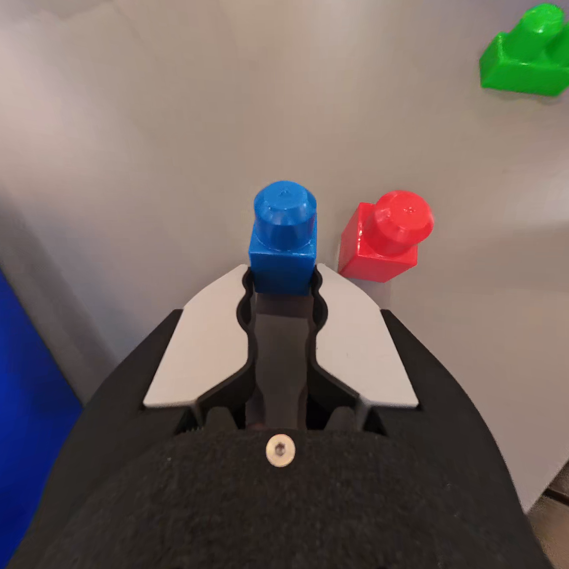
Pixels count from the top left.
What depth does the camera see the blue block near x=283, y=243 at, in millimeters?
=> Maybe 104mm.
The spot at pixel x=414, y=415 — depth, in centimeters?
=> That's 5.9cm.
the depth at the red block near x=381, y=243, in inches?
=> Roughly 4.4in from the viewpoint.
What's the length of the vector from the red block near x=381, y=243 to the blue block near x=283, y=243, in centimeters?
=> I get 4.6cm.
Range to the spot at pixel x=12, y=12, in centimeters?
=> About 20.2cm from the camera.
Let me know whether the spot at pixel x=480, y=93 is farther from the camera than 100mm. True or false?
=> true
